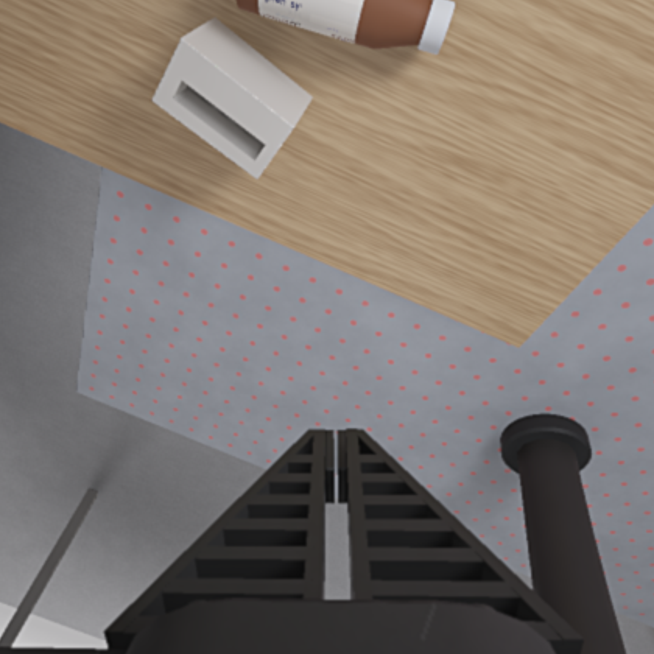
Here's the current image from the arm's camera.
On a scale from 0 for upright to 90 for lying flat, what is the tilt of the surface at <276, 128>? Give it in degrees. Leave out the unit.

89

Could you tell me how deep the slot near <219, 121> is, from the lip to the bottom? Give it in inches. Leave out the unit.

1

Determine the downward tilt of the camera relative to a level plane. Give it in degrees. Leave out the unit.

49

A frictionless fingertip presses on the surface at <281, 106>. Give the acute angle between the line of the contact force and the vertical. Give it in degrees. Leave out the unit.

89

